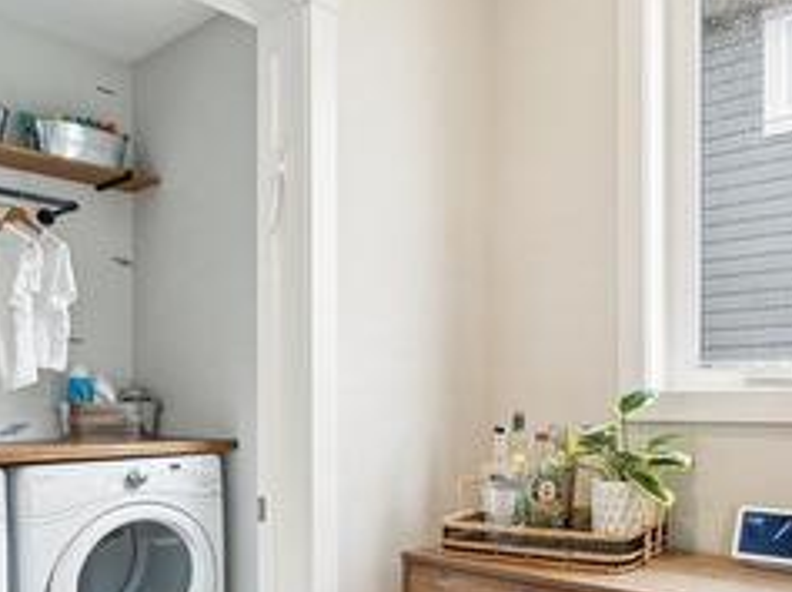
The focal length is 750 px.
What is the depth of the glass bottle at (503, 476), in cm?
162.4
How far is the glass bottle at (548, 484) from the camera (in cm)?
159.2
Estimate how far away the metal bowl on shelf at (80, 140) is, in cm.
273.8
